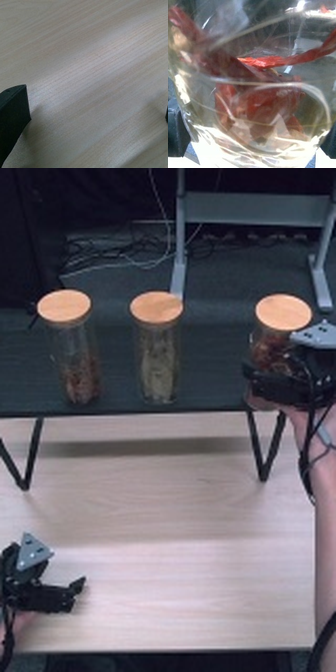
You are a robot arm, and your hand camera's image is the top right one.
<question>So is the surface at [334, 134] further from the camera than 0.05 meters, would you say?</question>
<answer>yes</answer>
